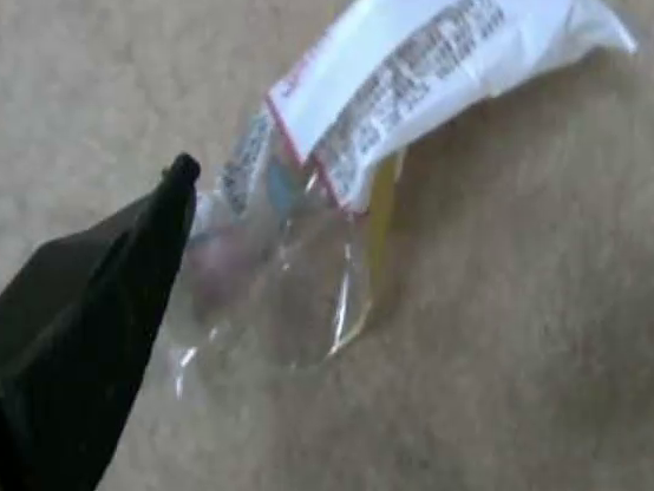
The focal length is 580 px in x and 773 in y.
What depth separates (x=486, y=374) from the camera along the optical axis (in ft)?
0.45

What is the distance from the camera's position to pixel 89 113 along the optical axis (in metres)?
0.16

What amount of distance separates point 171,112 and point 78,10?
0.04m

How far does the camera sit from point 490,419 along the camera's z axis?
0.14 metres

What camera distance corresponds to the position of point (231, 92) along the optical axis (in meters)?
0.16

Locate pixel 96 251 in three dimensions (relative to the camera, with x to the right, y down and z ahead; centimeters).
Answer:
(-3.6, 0.1, 9.5)

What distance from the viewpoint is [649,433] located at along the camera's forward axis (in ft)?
0.41

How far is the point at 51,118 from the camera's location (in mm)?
163

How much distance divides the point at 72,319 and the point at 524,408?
97 millimetres

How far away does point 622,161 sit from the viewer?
0.13 meters

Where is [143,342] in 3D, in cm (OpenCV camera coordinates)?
(-3.1, 1.2, 10.4)

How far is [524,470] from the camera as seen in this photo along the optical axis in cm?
13.2

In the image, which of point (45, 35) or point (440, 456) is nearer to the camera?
point (440, 456)

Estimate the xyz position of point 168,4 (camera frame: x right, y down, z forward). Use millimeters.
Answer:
(-44, -50, 163)

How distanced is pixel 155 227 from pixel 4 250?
8.5cm

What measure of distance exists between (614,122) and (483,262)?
0.136ft

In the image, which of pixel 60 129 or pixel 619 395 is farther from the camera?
pixel 60 129

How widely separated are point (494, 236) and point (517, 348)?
21mm

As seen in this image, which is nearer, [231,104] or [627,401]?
[627,401]

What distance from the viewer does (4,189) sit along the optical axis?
6.67 inches
